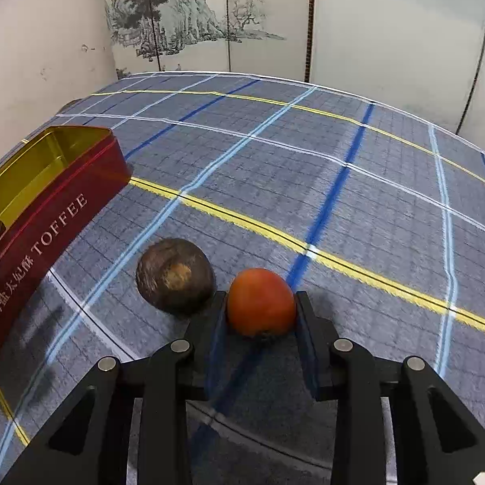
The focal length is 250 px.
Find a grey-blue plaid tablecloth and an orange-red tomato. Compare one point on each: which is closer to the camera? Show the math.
Grey-blue plaid tablecloth: pixel (382, 204), depth ≈ 18.0 cm
Orange-red tomato: pixel (262, 302), depth ≈ 9.9 cm
Depths: 9.9 < 18.0
Answer: orange-red tomato
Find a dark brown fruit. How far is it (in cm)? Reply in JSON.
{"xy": [174, 275], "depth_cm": 10.8}
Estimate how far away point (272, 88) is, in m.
0.355
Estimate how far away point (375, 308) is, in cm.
12.5
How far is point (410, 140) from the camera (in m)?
0.258
